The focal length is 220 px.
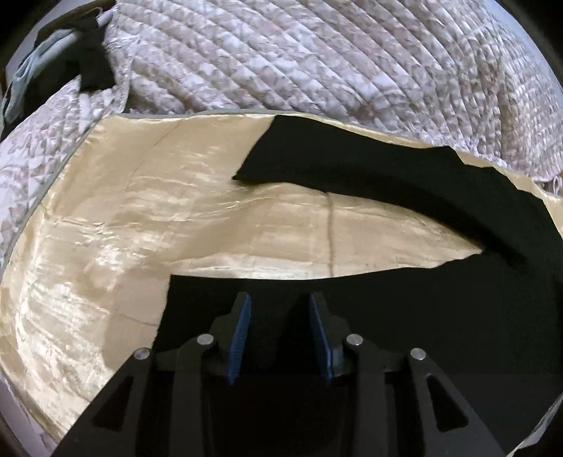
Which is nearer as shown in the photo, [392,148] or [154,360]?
[154,360]

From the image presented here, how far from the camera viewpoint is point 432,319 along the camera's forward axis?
0.370 ft

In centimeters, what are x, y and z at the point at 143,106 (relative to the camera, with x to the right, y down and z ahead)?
(-27.0, -27.1, 30.9)

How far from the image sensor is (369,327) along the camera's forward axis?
115mm

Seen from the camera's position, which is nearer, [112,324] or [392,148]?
[112,324]

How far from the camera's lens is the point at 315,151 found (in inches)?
8.98

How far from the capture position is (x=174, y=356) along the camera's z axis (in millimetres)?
68

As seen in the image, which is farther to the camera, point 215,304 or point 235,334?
point 215,304

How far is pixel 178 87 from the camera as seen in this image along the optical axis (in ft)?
0.961

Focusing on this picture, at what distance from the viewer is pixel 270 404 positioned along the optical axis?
9.2cm

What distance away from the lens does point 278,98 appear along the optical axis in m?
0.310

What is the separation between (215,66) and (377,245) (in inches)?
14.93

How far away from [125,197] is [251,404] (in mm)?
228

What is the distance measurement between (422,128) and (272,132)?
31.4 cm

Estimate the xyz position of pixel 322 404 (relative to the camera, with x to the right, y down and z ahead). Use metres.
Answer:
(0.024, 0.087, 0.090)

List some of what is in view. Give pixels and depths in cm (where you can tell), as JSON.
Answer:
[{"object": "gold satin sheet", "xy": [123, 211], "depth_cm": 18.1}, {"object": "quilted blanket", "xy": [282, 53]}, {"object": "black pants", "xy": [405, 316], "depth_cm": 11.7}]

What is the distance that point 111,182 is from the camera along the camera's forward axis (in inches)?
8.06

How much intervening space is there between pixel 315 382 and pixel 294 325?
0.118ft
